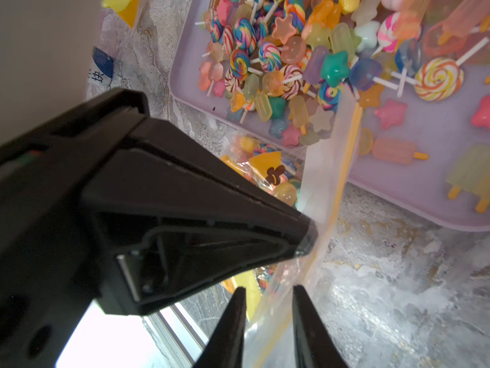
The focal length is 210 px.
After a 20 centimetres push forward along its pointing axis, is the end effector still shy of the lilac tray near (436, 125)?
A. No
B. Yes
A. No
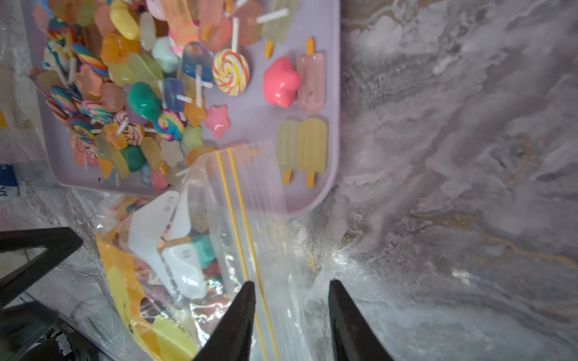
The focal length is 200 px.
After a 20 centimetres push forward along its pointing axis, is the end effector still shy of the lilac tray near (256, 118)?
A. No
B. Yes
A. No
